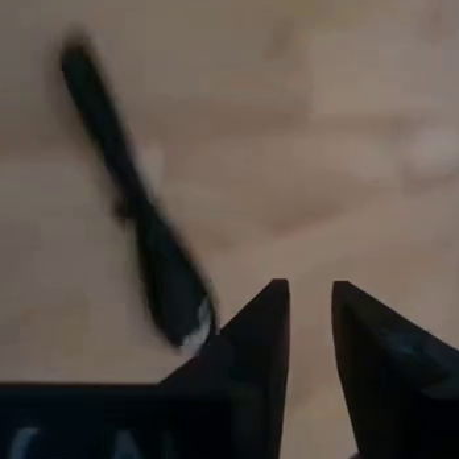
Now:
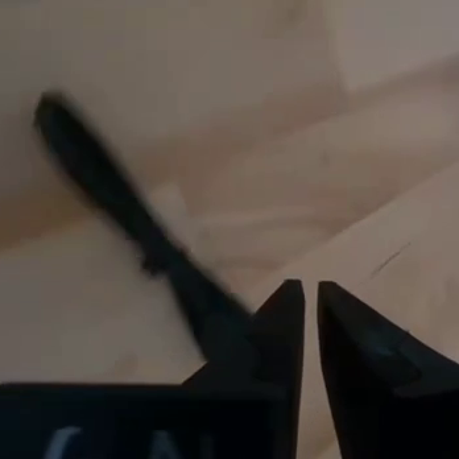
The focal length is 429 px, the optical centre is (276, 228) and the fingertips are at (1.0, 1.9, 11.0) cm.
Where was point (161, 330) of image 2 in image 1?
[117, 274]
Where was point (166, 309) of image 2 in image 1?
[126, 255]
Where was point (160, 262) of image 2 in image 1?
[132, 212]
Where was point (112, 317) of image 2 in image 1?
[76, 248]
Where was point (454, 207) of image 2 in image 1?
[381, 239]
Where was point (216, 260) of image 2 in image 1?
[180, 224]
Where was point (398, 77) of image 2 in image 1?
[353, 115]
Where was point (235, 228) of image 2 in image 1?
[201, 201]
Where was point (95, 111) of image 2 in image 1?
[109, 64]
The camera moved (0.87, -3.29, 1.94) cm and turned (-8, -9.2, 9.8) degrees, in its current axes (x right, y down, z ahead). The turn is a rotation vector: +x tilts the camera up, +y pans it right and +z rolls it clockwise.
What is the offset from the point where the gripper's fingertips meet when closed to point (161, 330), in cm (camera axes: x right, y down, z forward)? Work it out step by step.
In image 1: (117, 274)
Lens distortion: small
Corrected for the turn = (117, 274) rotated by (8, 9.2, -9.8) degrees = (197, 233)
Parallax in y = 233 - 330 = -97 px
Pixels from centre = 233 - 228 = 5 px
Depth = (focal length * move down - pixels from centre * move ahead) / parallax = (429 * (-3.29) - 5 * 1.94) / (-97) = (-1411.41 - 9.7) / (-97) = -1421.11 / (-97) = 14.7 cm
Right of the camera = (x - centre x) * depth / focal length = (161 - 276) * 14.7 / 429 = -3.9 cm
Down from the camera = (y - centre y) * depth / focal length = (330 - 228) * 14.7 / 429 = 3.5 cm
From the fingertips = (right, down, depth) - fingertips = (-3.9, 3.5, 14.7) - (1.0, 1.9, 11.0) = (-4.9, 1.6, 3.7) cm
Between the fingers? no
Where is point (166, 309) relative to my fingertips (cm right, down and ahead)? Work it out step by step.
In image 1: (126, 255)
Lens distortion: small
Corrected for the turn = (126, 255) rotated by (8, 9.2, -9.8) degrees = (201, 214)
Parallax in y = 214 - 309 = -95 px
Pixels from centre = 214 - 228 = -14 px
Depth = (focal length * move down - pixels from centre * move ahead) / parallax = (429 * (-3.29) - (-14) * 1.94) / (-95) = (-1411.41 - (-27.16)) / (-95) = -1384.25 / (-95) = 14.6 cm
Right of the camera = (x - centre x) * depth / focal length = (166 - 276) * 14.6 / 429 = -3.7 cm
Down from the camera = (y - centre y) * depth / focal length = (309 - 228) * 14.6 / 429 = 2.8 cm
From the fingertips = (right, down, depth) - fingertips = (-3.7, 2.8, 14.6) - (1.0, 1.9, 11.0) = (-4.7, 0.9, 3.6) cm
Between the fingers? no
